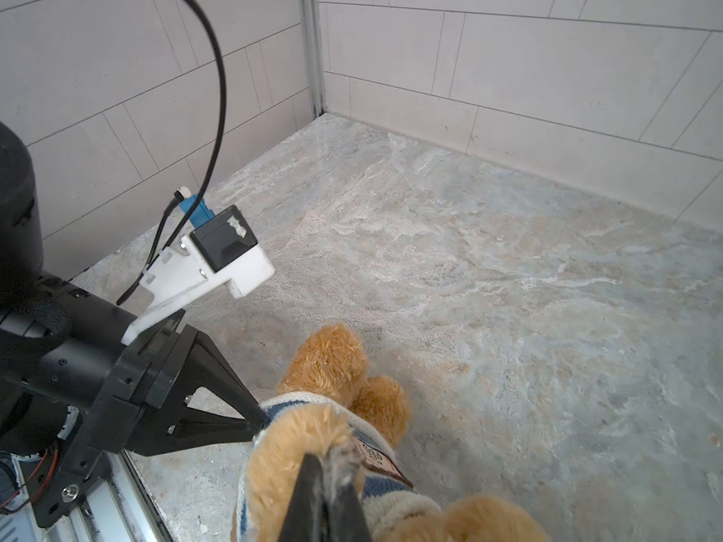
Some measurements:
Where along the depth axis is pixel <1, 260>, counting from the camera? approximately 12.0 cm
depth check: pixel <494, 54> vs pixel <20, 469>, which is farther pixel <494, 54>
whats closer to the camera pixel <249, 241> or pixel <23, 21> pixel <249, 241>
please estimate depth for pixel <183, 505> approximately 27.1 cm
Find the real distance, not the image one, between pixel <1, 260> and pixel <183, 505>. approximately 27.3 cm
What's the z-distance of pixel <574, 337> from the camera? approximately 39.9 cm
